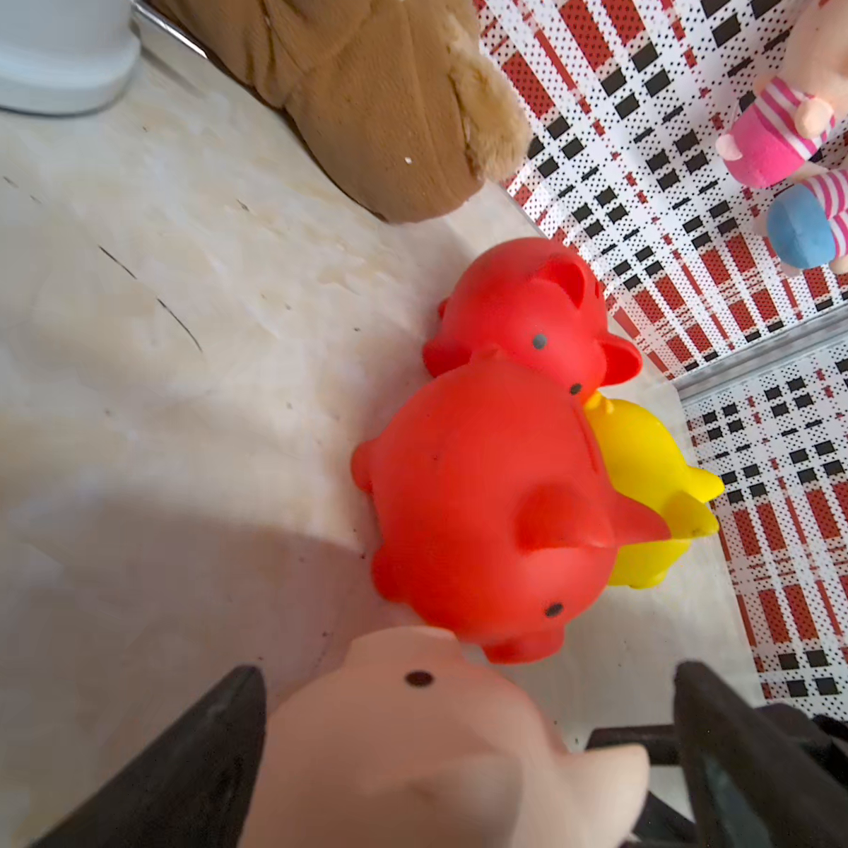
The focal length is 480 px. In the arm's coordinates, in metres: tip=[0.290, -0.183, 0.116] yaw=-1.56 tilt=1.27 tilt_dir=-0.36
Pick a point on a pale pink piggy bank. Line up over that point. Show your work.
Pale pink piggy bank: pixel (466, 772)
Where the gripper would land: (343, 708)
Gap right in the image ≈ 0.011 m
Gap up in the image ≈ -0.012 m
Image right, in the arm's axes = (cos(yaw), sin(yaw)) = (cos(-1.56), sin(-1.56)) = (0.011, -1.000)
Image up, in the arm's axes = (-sin(yaw), cos(yaw)) = (1.000, 0.011)
Move = gap right * image right + gap up * image up = 0.011 * (0.011, -1.000) + (-0.012) * (1.000, 0.011) = (-0.012, -0.011) m
New position = tip + move = (0.290, -0.183) + (-0.012, -0.011) = (0.278, -0.194) m
Length of the move = sqrt((-0.012)^2 + (-0.011)^2) = 0.016 m
Already lined up (within 0.02 m)? 0.016 < 0.02, so yes
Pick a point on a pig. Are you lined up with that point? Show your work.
Pig: pixel (509, 522)
Where the gripper would land: (343, 708)
Gap right in the image ≈ 0.048 m
Gap up in the image ≈ 0.057 m
Image right, in the arm's axes = (cos(yaw), sin(yaw)) = (cos(-1.56), sin(-1.56)) = (0.011, -1.000)
Image up, in the arm's axes = (-sin(yaw), cos(yaw)) = (1.000, 0.011)
Move = gap right * image right + gap up * image up = 0.048 * (0.011, -1.000) + 0.057 * (1.000, 0.011) = (0.058, -0.047) m
New position = tip + move = (0.290, -0.183) + (0.058, -0.047) = (0.348, -0.230) m
Length of the move = sqrt(0.058^2 + (-0.047)^2) = 0.075 m
Lined up (within 0.02 m)? 0.075 >= 0.02, so no
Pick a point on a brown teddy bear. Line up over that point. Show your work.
Brown teddy bear: pixel (405, 110)
Where the gripper would land: (343, 708)
Gap right in the image ≈ -0.017 m (measured in the arm's xy plane; from this camera angle, the point appears right of the landing spot)
Gap up in the image ≈ 0.248 m
Image right, in the arm's axes = (cos(yaw), sin(yaw)) = (cos(-1.56), sin(-1.56)) = (0.011, -1.000)
Image up, in the arm's axes = (-sin(yaw), cos(yaw)) = (1.000, 0.011)
Move = gap right * image right + gap up * image up = -0.017 * (0.011, -1.000) + 0.248 * (1.000, 0.011) = (0.248, 0.020) m
New position = tip + move = (0.290, -0.183) + (0.248, 0.020) = (0.538, -0.163) m
Length of the move = sqrt(0.248^2 + 0.020^2) = 0.249 m
Already lined up (within 0.02 m)? 0.249 >= 0.02, so no
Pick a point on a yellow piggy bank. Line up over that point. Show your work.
Yellow piggy bank: pixel (645, 463)
Where the gripper would land: (343, 708)
Gap right in the image ≈ 0.187 m
Gap up in the image ≈ 0.139 m
Image right, in the arm's axes = (cos(yaw), sin(yaw)) = (cos(-1.56), sin(-1.56)) = (0.011, -1.000)
Image up, in the arm's axes = (-sin(yaw), cos(yaw)) = (1.000, 0.011)
Move = gap right * image right + gap up * image up = 0.187 * (0.011, -1.000) + 0.139 * (1.000, 0.011) = (0.141, -0.185) m
New position = tip + move = (0.290, -0.183) + (0.141, -0.185) = (0.431, -0.368) m
Length of the move = sqrt(0.141^2 + (-0.185)^2) = 0.233 m
Already lined up (within 0.02 m)? 0.233 >= 0.02, so no
